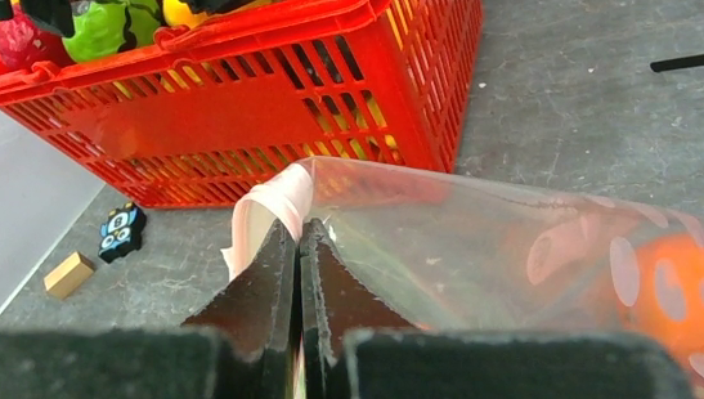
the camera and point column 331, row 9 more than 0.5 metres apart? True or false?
false
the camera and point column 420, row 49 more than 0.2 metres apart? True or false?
true
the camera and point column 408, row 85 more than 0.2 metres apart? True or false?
true
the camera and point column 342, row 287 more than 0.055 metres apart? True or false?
true
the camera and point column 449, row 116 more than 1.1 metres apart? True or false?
false
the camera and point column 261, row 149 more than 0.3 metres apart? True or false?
true
